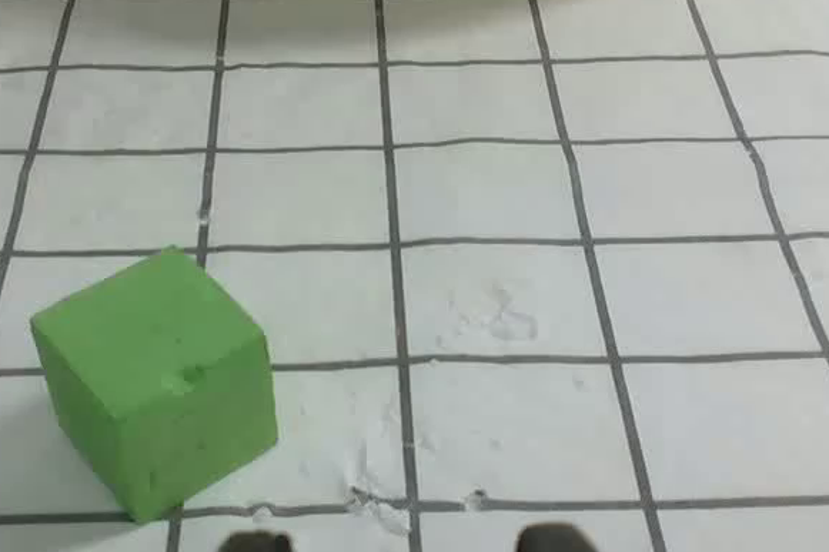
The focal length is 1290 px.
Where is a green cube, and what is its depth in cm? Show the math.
Pixel: (153, 347)
Edges: (101, 281), (221, 476)
Span in pixels = sqrt((221 - 101)^2 + (476 - 281)^2) = 229 px
True span: about 4.7 cm
Depth = focal length * true span / span in pixels = 1290 * 4.7 / 229 = 26.5 cm
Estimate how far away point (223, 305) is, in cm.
25.9
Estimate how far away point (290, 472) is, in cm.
27.5
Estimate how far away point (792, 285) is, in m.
0.315
